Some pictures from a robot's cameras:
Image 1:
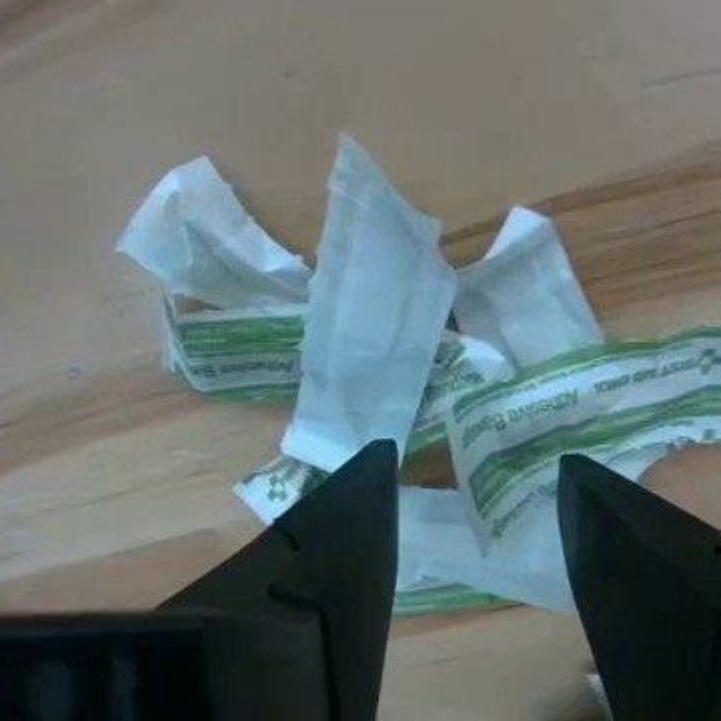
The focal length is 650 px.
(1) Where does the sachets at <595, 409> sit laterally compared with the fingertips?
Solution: 0.8 inches to the right.
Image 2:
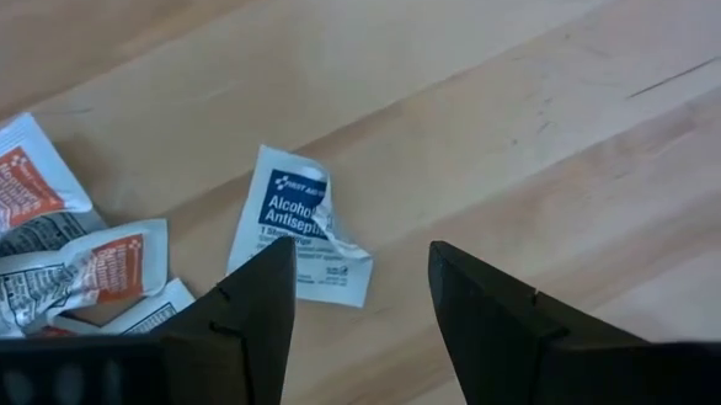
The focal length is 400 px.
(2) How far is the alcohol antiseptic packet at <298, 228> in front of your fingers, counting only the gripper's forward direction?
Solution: ~0.9 inches.
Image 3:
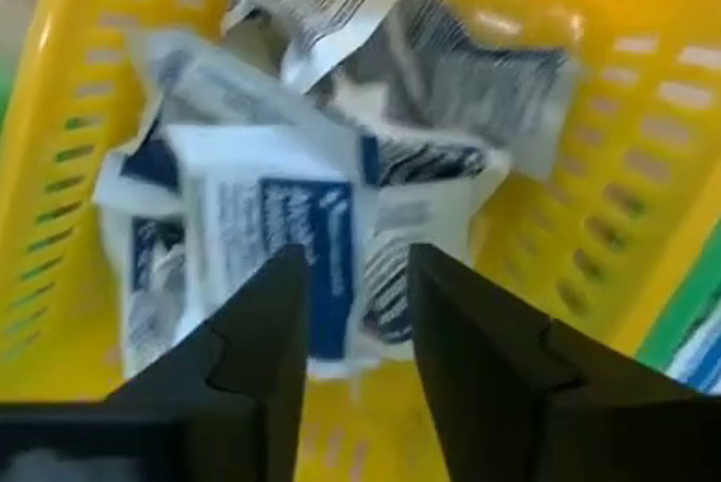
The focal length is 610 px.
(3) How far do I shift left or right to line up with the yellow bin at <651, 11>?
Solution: 2.3 inches to the right.
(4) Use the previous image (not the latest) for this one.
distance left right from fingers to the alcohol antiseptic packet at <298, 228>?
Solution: 0.8 inches to the left.
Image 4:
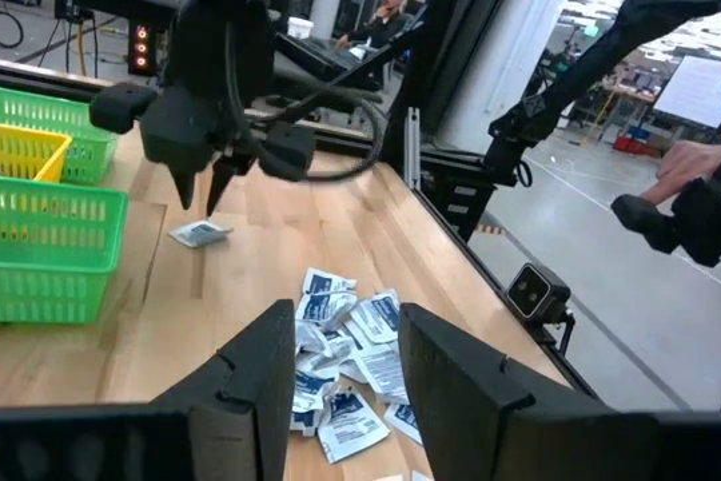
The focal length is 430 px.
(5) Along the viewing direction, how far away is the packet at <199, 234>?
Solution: ~17.8 inches.
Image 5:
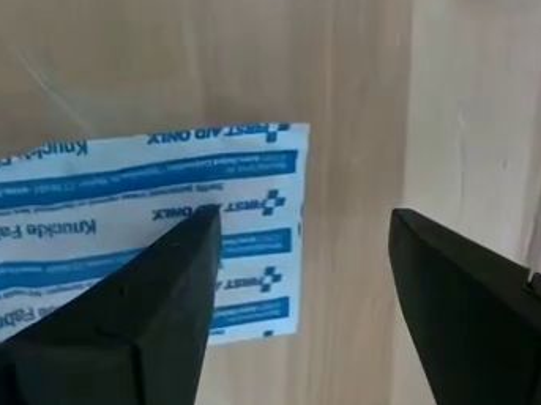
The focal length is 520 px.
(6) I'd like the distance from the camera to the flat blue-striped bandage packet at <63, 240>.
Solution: ~3.9 inches.
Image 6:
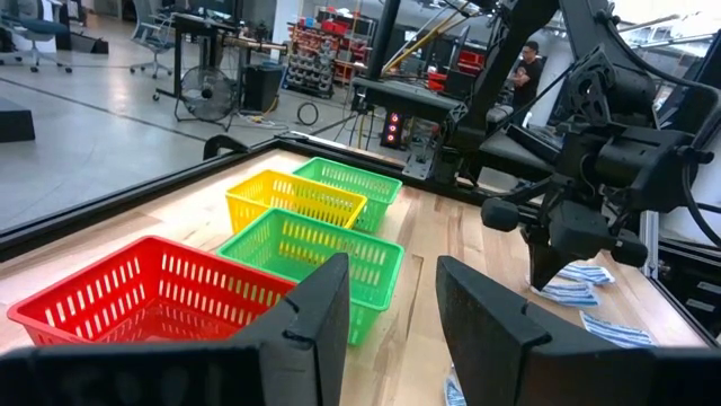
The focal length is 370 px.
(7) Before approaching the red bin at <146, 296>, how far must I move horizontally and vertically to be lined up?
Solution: 7.8 inches to the left; 4.9 inches down.
